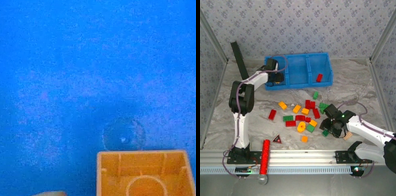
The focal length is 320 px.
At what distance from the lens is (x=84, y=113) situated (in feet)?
0.394

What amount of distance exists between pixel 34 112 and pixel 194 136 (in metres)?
0.061

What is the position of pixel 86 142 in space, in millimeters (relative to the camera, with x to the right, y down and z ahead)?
(-4, 16, 119)

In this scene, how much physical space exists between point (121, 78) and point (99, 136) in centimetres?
2.3

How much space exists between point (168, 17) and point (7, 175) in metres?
0.084

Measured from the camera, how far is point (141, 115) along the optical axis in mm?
119

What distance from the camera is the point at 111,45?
122mm

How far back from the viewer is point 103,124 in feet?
0.392

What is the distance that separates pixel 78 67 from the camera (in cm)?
12.1

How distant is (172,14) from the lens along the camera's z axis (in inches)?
4.78

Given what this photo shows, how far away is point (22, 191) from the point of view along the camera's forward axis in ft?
0.390

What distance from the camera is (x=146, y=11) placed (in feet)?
0.400

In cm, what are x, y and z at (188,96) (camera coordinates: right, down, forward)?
(3.5, -0.1, 11.9)

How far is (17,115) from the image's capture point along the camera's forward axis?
0.396ft

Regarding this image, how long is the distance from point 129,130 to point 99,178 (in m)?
0.026

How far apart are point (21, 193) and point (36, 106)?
0.103 ft

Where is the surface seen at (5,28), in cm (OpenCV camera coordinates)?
(-3.4, -2.6, 12.3)
